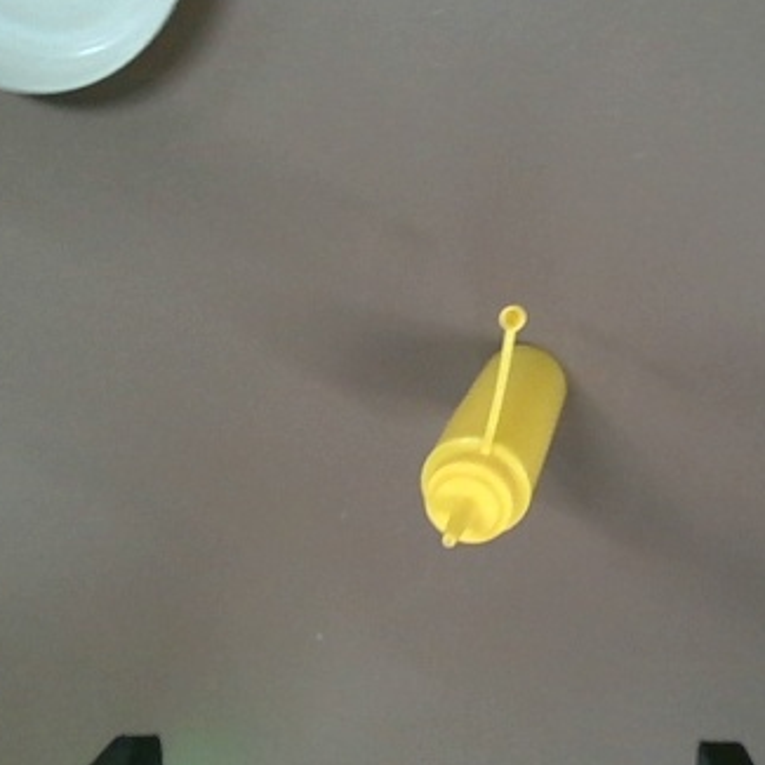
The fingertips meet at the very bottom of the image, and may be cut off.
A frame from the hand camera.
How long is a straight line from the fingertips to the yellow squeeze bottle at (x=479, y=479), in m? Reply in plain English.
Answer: The Euclidean distance from the gripper fingertips to the yellow squeeze bottle at (x=479, y=479) is 0.215m.
